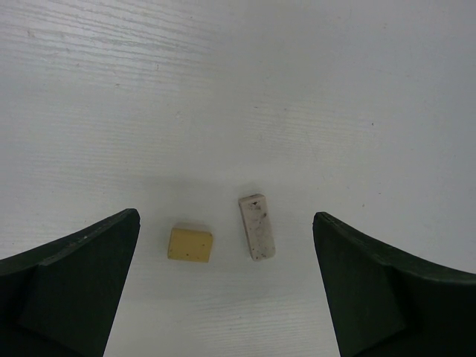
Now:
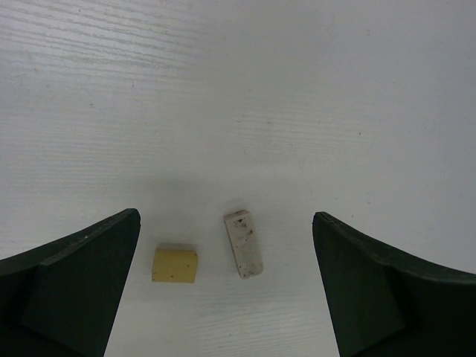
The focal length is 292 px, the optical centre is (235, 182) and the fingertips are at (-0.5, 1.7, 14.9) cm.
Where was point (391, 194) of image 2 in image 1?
[401, 186]
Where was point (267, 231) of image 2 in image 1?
[280, 215]
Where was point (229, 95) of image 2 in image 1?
[248, 81]
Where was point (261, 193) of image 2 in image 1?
[275, 178]
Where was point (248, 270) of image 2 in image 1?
[261, 252]
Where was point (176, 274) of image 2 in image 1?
[191, 252]
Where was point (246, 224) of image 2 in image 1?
[260, 207]
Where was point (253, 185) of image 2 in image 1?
[268, 170]
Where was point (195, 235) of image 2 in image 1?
[210, 216]
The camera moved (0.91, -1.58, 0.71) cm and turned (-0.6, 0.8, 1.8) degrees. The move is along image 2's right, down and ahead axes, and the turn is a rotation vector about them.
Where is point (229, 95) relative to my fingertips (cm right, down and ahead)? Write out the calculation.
Match in image 1: (248, 81)
Lens distortion: small
Corrected for the turn = (248, 81) rotated by (0.6, -0.8, -1.8) degrees = (241, 77)
Disparity in y = 77 - 95 = -18 px
Pixels from centre = 77 - 182 = -105 px
Depth = (focal length * move down - pixels from centre * move ahead) / disparity = (292 * (-1.58) - (-105) * 0.71) / (-18) = (-461.36 - (-74.55)) / (-18) = -386.81 / (-18) = 21.5 cm
Right of the camera = (x - centre x) * depth / focal length = (229 - 235) * 21.5 / 292 = -0.4 cm
Down from the camera = (y - centre y) * depth / focal length = (95 - 182) * 21.5 / 292 = -6.4 cm
Offset = (right, down, depth) - fingertips = (-0.4, -6.4, 21.5) - (-0.5, 1.7, 14.9) = (0.1, -8.1, 6.6) cm
Is that point where the fingertips would close? no
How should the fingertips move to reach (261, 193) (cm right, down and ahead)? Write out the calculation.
Match in image 1: (275, 178)
Lens distortion: small
Corrected for the turn = (275, 178) rotated by (0.6, -0.8, -1.8) degrees = (271, 174)
Disparity in y = 174 - 193 = -19 px
Pixels from centre = 174 - 182 = -8 px
Depth = (focal length * move down - pixels from centre * move ahead) / disparity = (292 * (-1.58) - (-8) * 0.71) / (-19) = (-461.36 - (-5.68)) / (-19) = -455.68 / (-19) = 24.0 cm
Right of the camera = (x - centre x) * depth / focal length = (261 - 235) * 24.0 / 292 = 2.1 cm
Down from the camera = (y - centre y) * depth / focal length = (193 - 182) * 24.0 / 292 = 0.9 cm
Offset = (right, down, depth) - fingertips = (2.1, 0.9, 24.0) - (-0.5, 1.7, 14.9) = (2.6, -0.8, 9.1) cm
Is that point where the fingertips would close? no
